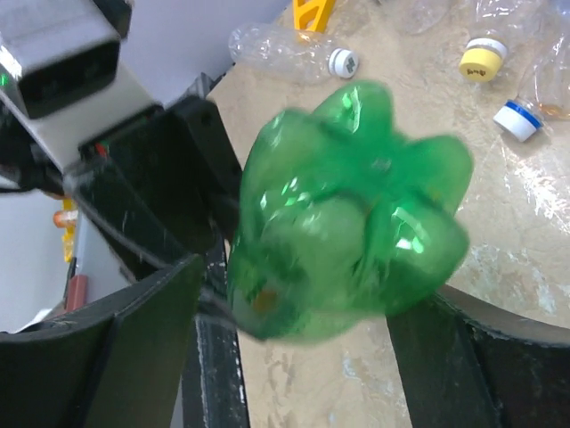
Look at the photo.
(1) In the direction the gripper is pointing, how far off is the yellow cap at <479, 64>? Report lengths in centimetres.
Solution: About 18.7 centimetres.
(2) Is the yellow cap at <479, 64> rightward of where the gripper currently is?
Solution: yep
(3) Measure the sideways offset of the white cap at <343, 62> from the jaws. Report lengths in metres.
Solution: That's 0.060 metres right.
